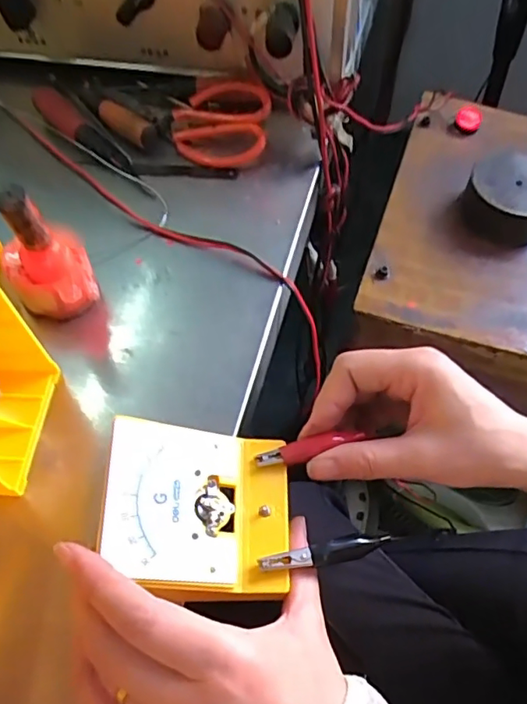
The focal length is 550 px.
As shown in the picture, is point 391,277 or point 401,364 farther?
point 391,277

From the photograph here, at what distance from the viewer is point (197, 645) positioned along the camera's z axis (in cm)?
19.5

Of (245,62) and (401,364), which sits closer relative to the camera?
(401,364)

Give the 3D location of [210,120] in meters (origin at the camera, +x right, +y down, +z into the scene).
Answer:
(-0.037, -0.170, 0.469)

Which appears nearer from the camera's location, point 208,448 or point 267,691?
point 267,691

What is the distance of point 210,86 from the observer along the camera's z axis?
18.98 inches

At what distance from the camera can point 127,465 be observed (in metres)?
0.251

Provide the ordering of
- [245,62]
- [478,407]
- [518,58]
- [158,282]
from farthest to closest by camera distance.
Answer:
[518,58]
[245,62]
[158,282]
[478,407]

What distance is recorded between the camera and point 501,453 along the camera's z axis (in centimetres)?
26.3

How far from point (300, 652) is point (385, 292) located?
1.218 feet

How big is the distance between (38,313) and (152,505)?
6.71 inches

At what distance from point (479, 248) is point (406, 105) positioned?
97.4 cm

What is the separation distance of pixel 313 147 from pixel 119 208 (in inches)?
6.52

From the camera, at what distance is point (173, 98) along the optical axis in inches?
19.61

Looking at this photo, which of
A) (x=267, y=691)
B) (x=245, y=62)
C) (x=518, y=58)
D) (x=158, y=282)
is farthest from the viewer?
(x=518, y=58)

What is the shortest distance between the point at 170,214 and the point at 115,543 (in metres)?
0.261

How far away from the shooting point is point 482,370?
506mm

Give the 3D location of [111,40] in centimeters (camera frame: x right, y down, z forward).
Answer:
(-11.4, -23.4, 49.5)

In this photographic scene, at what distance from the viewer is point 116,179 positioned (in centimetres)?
43.5

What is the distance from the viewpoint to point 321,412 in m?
0.282

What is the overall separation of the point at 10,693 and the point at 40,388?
25.1 cm

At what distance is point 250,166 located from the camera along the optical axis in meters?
0.451

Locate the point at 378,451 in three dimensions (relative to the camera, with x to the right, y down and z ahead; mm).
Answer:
(60, 54, 270)
